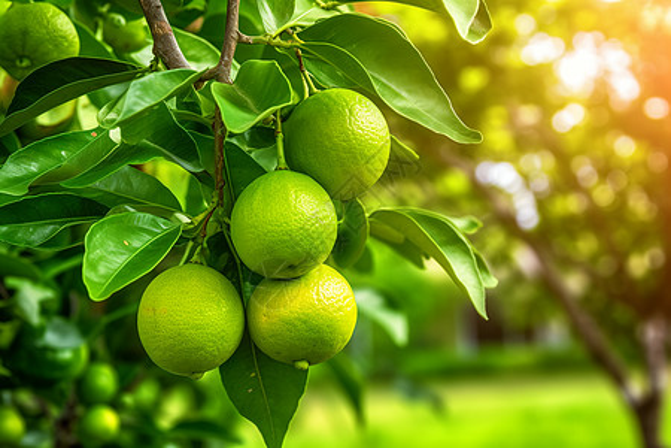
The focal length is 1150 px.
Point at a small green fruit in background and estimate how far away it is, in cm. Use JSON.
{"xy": [99, 384], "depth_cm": 101.2}
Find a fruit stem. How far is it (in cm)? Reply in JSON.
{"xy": [279, 142], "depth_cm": 60.3}
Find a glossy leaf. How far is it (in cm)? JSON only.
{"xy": [385, 69], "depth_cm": 61.4}
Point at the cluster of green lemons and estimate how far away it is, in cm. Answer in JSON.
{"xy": [278, 250], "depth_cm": 57.5}
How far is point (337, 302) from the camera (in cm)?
61.1
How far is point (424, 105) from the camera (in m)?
0.605
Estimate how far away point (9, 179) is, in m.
0.600
